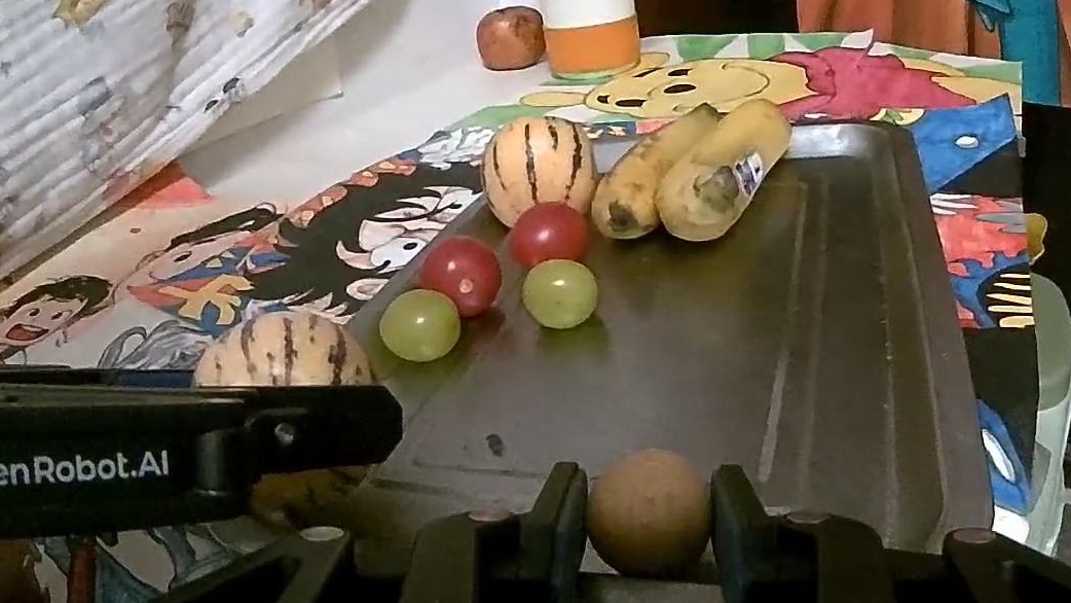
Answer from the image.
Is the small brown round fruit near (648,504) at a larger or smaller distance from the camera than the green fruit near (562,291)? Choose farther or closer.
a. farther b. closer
b.
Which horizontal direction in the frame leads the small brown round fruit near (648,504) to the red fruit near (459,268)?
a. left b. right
a.
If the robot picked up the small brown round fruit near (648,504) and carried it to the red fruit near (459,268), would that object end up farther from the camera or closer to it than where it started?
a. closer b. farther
b.
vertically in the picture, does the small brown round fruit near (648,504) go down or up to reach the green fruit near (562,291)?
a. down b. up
b.
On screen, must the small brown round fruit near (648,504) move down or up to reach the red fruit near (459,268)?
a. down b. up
b.
